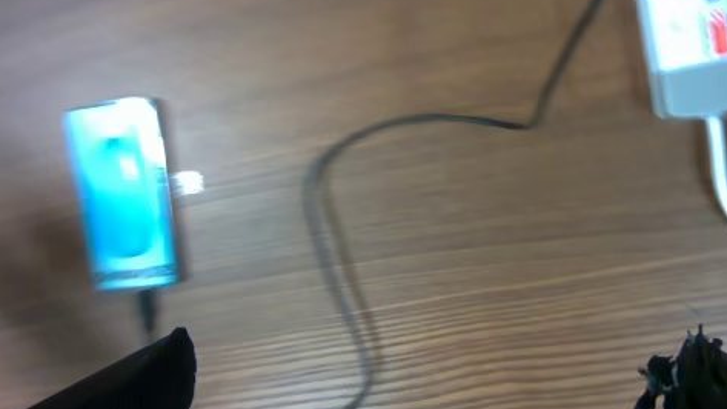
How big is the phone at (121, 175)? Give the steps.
True span ≈ 14.6 cm
Opposite edges: (110, 101), (138, 288)
Span in pixels = √((138 − 110)² + (288 − 101)²) = 189 px
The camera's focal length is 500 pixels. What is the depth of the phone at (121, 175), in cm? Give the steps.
Distance = focal length × true span ÷ span in pixels = 500 × 14.6 ÷ 189 = 38.6 cm
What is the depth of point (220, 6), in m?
0.37
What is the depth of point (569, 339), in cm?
35.2
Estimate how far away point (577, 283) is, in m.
0.35
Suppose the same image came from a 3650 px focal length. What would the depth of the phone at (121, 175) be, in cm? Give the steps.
Distance = focal length × true span ÷ span in pixels = 3650 × 14.6 ÷ 189 = 282.0 cm
